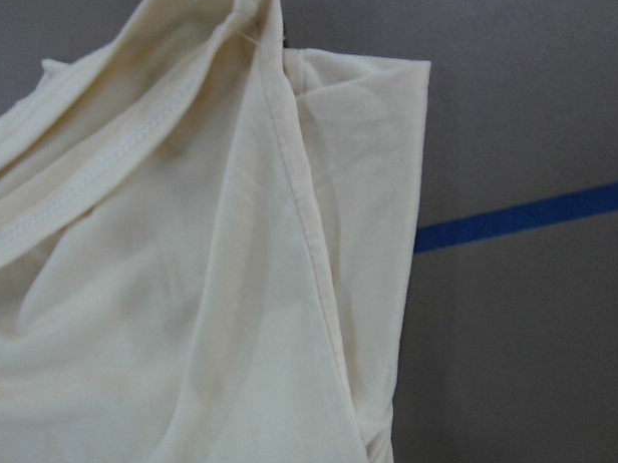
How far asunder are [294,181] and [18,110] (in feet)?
0.507

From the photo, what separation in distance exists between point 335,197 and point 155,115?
9.2 centimetres

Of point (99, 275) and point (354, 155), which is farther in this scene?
point (99, 275)

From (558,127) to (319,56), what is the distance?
9.6 centimetres

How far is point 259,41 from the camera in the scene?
0.196m

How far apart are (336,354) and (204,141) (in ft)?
0.353

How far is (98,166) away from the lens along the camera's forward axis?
0.217m

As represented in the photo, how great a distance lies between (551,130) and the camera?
17.2 cm

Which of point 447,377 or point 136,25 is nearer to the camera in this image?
point 447,377

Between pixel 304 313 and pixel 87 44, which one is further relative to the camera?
pixel 87 44

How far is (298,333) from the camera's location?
0.190m

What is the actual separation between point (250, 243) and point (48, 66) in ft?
0.468

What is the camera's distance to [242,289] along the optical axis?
19.6 centimetres

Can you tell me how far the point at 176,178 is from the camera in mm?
210

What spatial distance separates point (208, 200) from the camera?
8.03 inches

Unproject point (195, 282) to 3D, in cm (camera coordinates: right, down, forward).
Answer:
(-5.0, 2.2, 20.5)

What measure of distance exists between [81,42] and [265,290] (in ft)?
0.514

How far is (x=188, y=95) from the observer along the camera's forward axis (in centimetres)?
20.5

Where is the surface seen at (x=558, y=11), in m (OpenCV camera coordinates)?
(0.093, -0.082, 0.172)

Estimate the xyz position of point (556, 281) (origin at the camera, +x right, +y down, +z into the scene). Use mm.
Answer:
(92, 18, 172)

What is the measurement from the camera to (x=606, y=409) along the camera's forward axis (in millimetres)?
167
